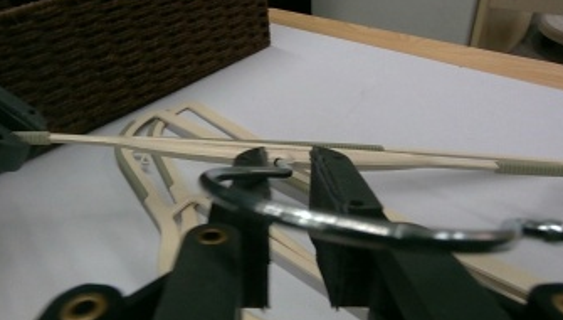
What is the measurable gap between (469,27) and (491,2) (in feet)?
0.327

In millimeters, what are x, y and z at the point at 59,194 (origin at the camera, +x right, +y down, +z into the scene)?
(-180, 28, 284)

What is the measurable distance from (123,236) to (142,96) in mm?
180

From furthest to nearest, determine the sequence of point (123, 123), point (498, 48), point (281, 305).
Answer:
point (498, 48)
point (123, 123)
point (281, 305)

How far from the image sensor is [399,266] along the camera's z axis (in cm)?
6.5

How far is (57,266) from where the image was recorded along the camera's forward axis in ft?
0.748

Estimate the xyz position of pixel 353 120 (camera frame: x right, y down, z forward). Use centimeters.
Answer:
(6.2, -3.5, 32.4)

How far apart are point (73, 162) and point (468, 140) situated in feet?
1.091

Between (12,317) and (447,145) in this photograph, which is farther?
(447,145)

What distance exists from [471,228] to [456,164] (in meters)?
0.046

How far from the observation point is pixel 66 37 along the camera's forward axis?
0.304 metres

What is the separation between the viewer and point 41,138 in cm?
17.4

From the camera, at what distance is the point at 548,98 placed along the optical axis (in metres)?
0.318

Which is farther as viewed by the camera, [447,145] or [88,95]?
[88,95]

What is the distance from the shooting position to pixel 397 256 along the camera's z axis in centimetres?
6.8

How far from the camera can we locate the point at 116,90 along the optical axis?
352mm

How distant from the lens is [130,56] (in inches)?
13.69

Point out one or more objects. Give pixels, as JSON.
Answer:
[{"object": "metal hook", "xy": [372, 226]}, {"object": "thin hanger bar", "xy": [372, 152]}]
